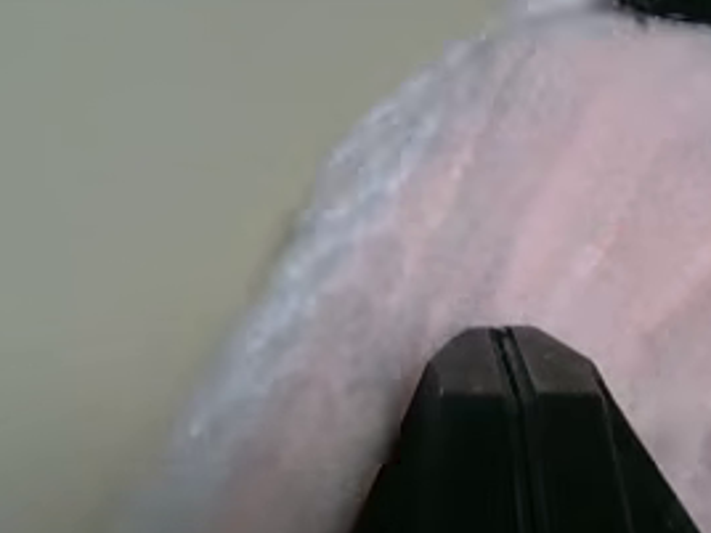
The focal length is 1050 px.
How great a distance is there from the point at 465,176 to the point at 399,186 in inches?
0.46

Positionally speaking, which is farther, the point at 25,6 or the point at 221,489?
the point at 25,6

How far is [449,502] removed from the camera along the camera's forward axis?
0.364 ft

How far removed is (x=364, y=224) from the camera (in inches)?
7.07

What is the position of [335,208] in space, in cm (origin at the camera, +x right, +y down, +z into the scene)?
(-0.3, -1.0, 18.7)

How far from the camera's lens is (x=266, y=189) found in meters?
0.180

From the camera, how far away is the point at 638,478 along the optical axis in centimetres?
11.6

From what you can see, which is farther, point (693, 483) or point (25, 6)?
point (25, 6)

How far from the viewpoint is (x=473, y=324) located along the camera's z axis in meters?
0.166

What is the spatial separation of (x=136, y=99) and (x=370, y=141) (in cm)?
4.4

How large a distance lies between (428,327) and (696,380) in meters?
0.042

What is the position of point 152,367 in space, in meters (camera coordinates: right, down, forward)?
(-0.030, 0.015, 0.159)

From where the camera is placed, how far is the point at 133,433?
0.501ft

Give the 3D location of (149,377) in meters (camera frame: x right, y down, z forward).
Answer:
(-0.030, 0.017, 0.158)

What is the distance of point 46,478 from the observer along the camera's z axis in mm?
149

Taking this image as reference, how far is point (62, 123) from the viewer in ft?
0.625

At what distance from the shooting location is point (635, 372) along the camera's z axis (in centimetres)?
16.2

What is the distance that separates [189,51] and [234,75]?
0.44 inches
